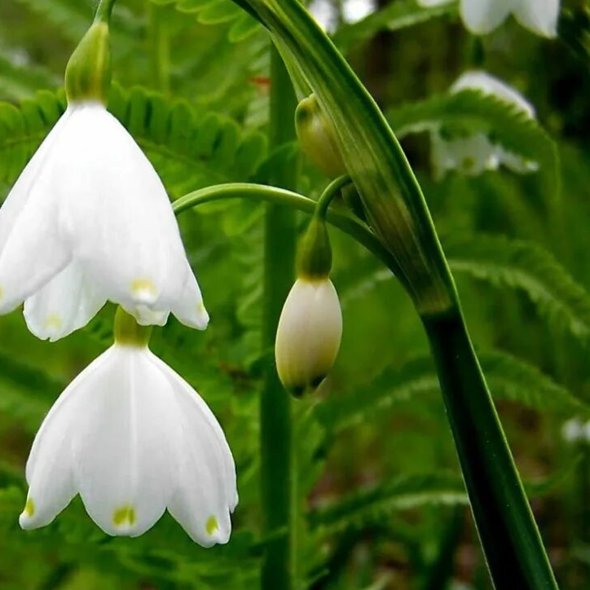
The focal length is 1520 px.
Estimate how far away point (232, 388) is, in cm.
18.1
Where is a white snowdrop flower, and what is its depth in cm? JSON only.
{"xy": [85, 222], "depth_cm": 12.3}
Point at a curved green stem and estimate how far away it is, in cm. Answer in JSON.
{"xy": [295, 204], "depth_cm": 13.3}
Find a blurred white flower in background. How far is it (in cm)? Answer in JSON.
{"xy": [479, 143], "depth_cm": 20.9}
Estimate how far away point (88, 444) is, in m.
0.135
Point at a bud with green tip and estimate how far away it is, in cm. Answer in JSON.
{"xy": [309, 318], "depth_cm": 13.1}
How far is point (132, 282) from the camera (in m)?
0.121
